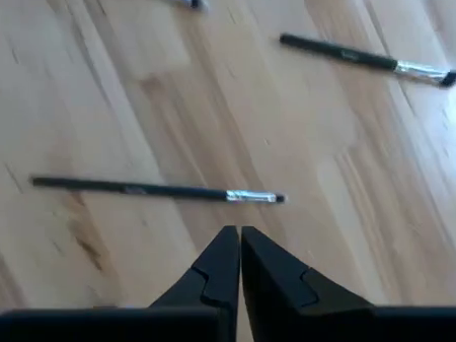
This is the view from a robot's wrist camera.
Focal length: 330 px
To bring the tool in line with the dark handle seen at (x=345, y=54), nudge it right.
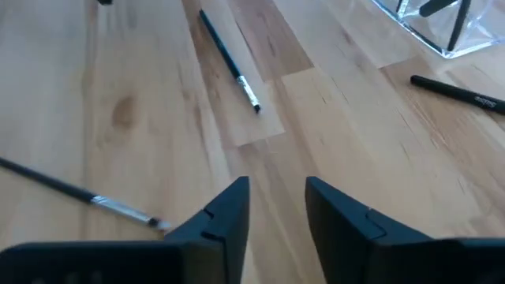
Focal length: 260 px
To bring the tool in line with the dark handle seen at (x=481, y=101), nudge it right.
